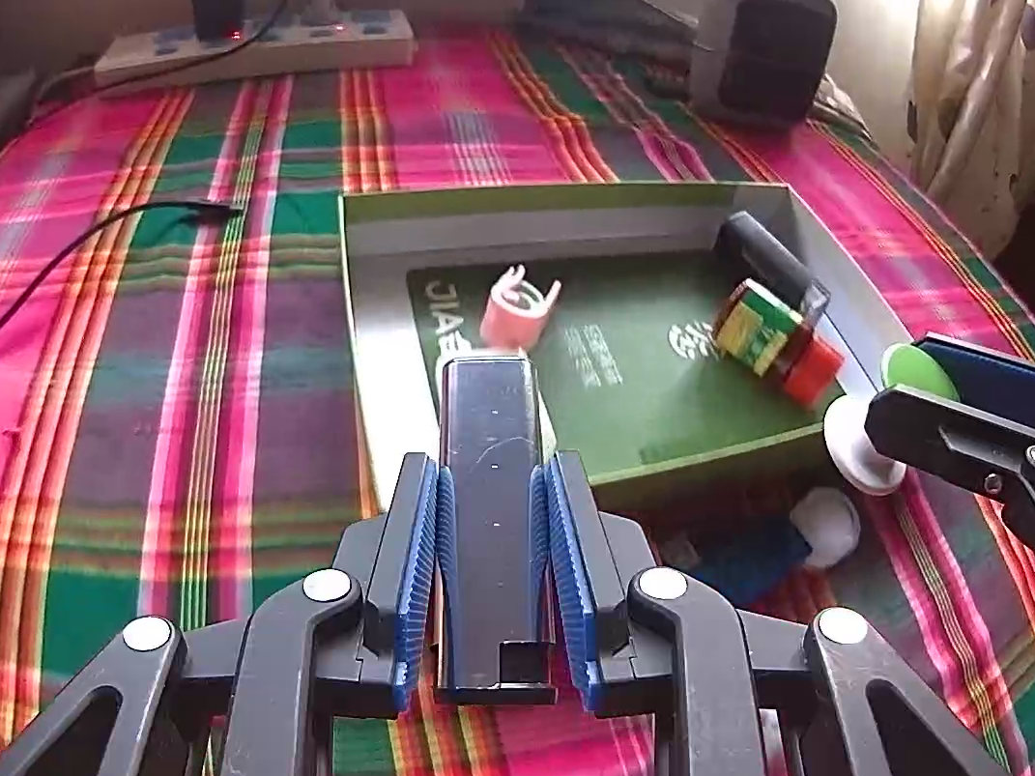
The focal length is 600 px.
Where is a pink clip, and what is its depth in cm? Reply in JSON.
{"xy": [516, 316], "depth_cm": 21.5}
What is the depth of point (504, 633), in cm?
9.5
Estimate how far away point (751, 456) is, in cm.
17.8
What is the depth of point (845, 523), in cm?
17.8
